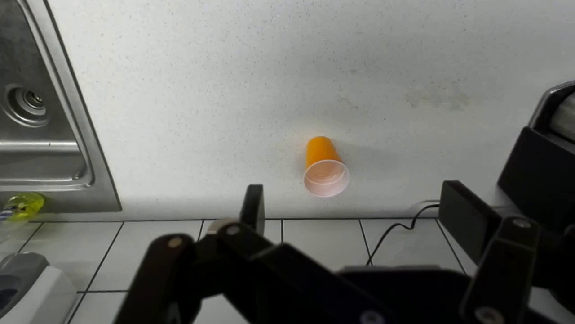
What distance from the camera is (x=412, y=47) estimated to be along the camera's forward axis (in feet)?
2.016

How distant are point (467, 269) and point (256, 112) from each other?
58.0 centimetres

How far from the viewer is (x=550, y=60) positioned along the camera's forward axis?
25.11 inches

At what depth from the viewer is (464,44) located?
614 mm

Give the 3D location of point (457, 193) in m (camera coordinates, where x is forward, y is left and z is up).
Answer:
(0.145, -0.074, -0.016)

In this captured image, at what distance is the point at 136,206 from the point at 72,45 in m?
0.390

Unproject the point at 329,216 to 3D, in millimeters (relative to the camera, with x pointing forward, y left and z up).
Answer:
(852, -100, -150)

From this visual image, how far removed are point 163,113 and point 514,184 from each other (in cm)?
79.1

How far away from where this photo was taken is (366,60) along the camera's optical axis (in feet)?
2.051

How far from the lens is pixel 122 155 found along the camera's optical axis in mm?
729

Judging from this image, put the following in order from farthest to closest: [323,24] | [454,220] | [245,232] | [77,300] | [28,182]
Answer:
[28,182], [77,300], [323,24], [454,220], [245,232]

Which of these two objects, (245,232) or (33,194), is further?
(33,194)

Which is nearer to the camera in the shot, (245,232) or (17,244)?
(245,232)

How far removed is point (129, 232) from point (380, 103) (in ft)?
2.185

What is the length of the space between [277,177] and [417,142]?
32.7 centimetres

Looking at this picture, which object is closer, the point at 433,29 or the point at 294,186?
the point at 433,29

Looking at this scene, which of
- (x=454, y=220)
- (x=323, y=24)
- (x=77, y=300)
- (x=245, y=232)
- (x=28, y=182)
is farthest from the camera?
(x=28, y=182)

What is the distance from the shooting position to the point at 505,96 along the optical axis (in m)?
0.677

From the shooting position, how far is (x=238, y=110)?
67.7 centimetres

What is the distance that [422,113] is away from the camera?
69.2 centimetres

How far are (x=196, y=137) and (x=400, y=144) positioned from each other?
449 millimetres

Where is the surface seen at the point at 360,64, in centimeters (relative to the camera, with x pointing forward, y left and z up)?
(62.9, -13.4, 18.0)

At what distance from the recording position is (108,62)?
61.3cm
